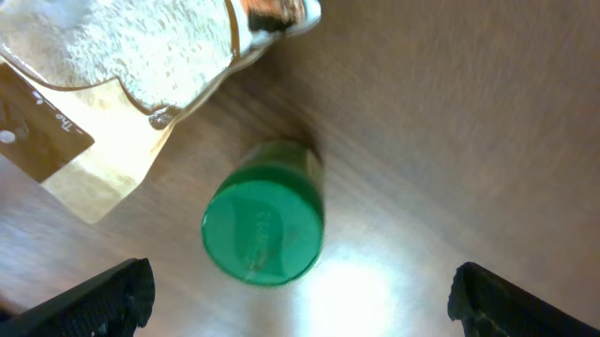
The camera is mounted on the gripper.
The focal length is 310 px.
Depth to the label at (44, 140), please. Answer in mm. 213 millimeters from the camera.
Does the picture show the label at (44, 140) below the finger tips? No.
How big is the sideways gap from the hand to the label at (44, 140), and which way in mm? I'd say 179 millimeters left.
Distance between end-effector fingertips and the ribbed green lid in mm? 65 millimeters, roughly.
